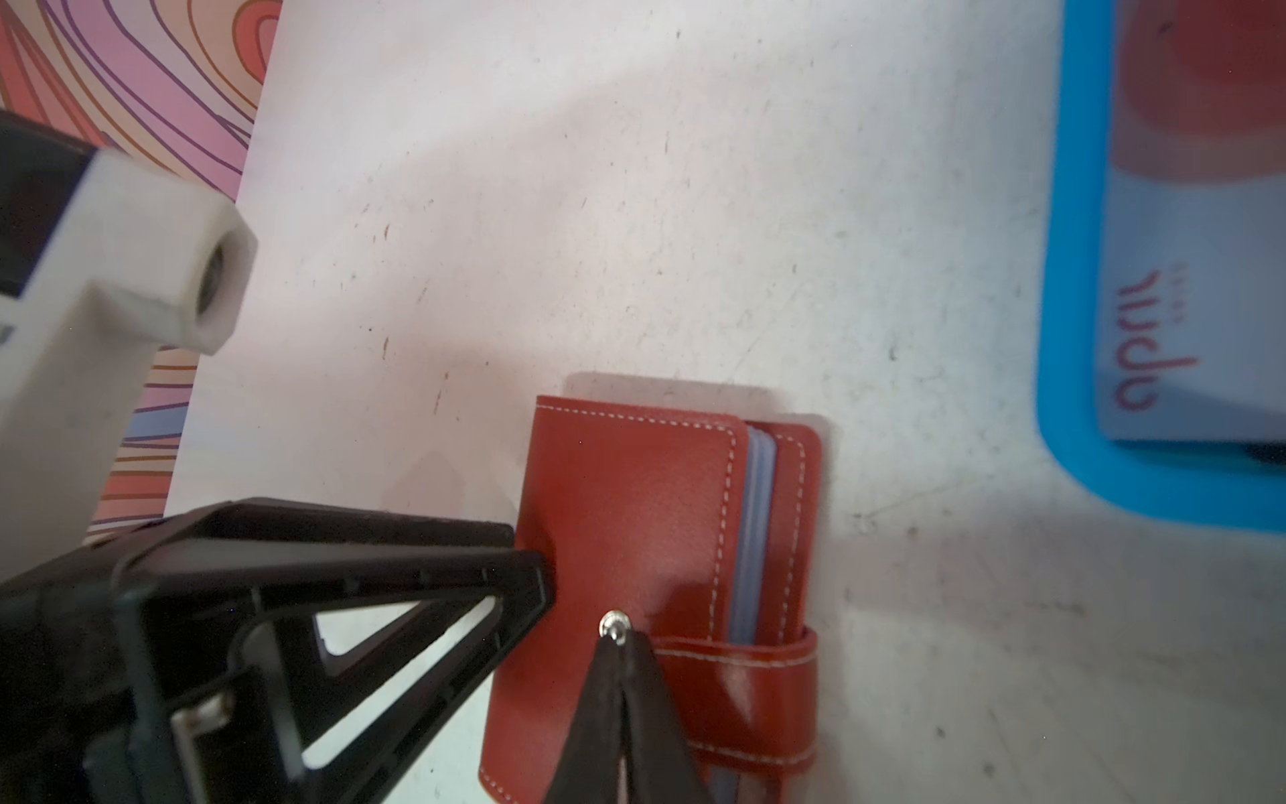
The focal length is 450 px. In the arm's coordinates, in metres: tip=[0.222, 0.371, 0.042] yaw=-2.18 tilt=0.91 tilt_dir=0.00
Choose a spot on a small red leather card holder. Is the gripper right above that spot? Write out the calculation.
Small red leather card holder: at (636, 476)
Going straight down, the gripper lands at: (675, 629)
Gap right in the picture ≈ 0.000 m
Gap up in the picture ≈ 0.037 m
Picture right, in the arm's axes = (cos(yaw), sin(yaw)) = (cos(-2.18), sin(-2.18)) = (-0.572, -0.820)
Picture up, in the arm's axes = (-sin(yaw), cos(yaw)) = (0.820, -0.572)
Move = gap right · picture right + gap up · picture up = 0.000 · (-0.572, -0.820) + 0.037 · (0.820, -0.572) = (0.030, -0.021) m
Target = tip + move = (0.222, 0.371) + (0.030, -0.021) = (0.252, 0.350) m
Distance to move = √(0.030² + (-0.021)²) = 0.037 m
Lined up (within 0.02 m)? 0.037 ≥ 0.02, so no
